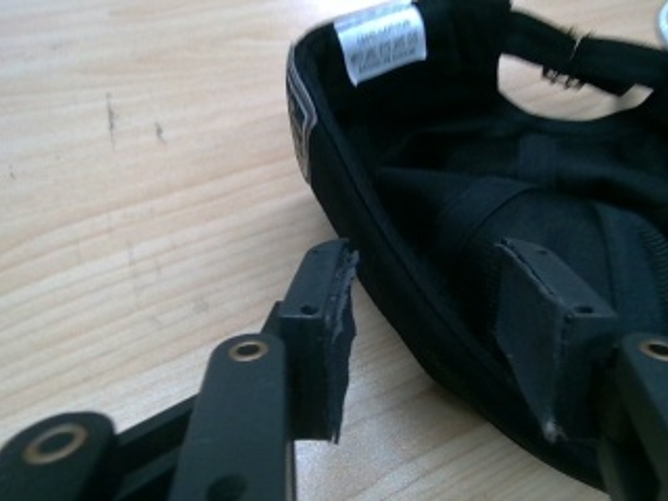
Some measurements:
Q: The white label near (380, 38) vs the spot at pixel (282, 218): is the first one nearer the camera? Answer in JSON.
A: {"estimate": true}
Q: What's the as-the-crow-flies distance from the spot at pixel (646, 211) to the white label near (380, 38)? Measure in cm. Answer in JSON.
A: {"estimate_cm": 12.0}
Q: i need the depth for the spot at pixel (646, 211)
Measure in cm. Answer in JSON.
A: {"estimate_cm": 16.4}
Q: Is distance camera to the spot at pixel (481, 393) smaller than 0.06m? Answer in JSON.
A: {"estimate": false}
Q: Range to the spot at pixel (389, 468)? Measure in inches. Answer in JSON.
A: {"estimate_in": 5.4}
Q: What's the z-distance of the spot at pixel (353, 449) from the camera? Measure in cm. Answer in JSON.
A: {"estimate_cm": 14.0}
